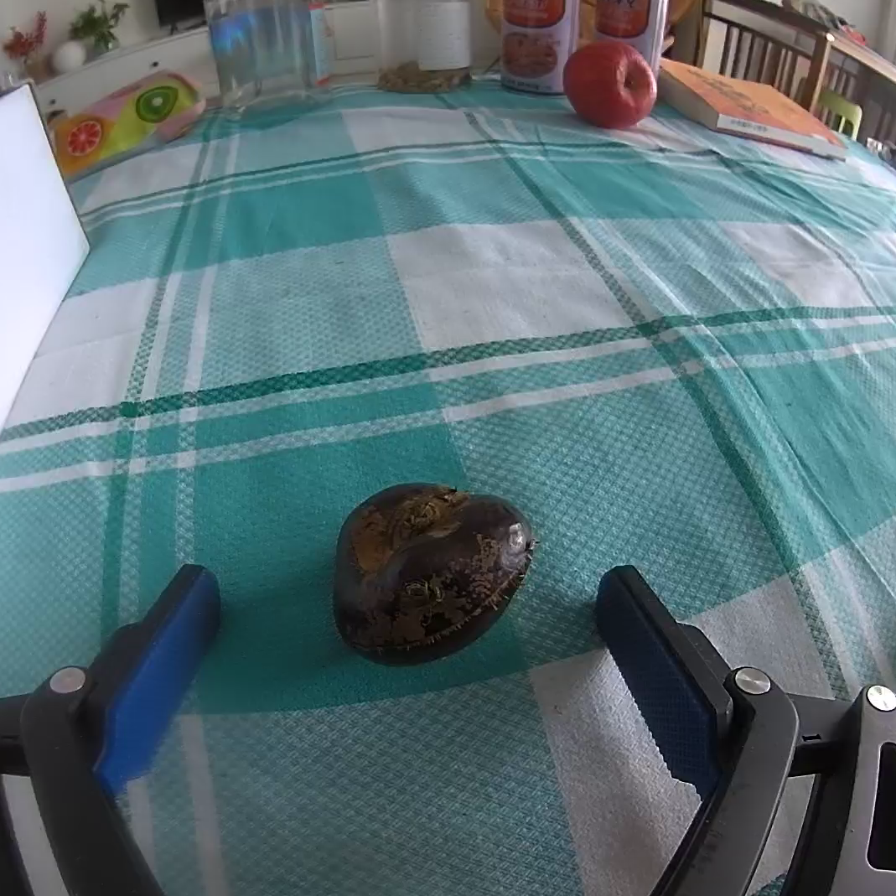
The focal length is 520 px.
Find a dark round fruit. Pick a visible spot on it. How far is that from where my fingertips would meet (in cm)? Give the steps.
Where the fingertips would meet: at (401, 567), depth ≈ 13.1 cm
Dark round fruit: at (430, 560), depth ≈ 9.2 cm
Ahead = object depth − fingertip depth = 9.2 − 13.1 = -3.9 cm
Right of the fingertips ≈ 0.5 cm
Down from the fingertips ≈ -1.1 cm
Distance = √(ahead² + right² + down²) = √((-3.9)² + 0.5² + (-1.1)²) = 4.1 cm
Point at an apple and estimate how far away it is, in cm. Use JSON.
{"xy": [607, 75], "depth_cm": 27.0}
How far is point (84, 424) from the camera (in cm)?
15.3
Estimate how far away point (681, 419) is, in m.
0.145
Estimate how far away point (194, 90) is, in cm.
31.7
